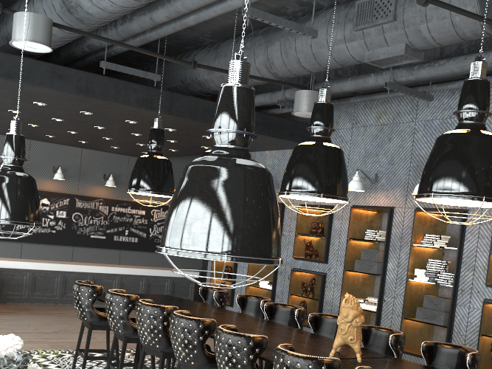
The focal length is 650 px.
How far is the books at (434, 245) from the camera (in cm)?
815.5
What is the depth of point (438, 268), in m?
8.071
